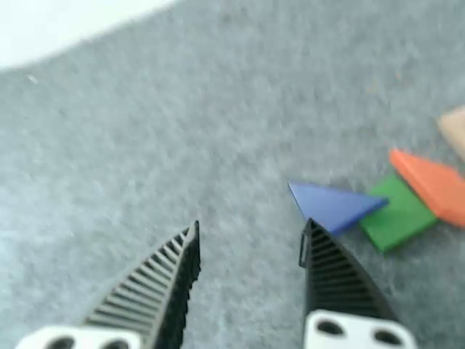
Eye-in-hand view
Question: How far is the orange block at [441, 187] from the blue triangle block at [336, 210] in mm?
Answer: ~60 mm

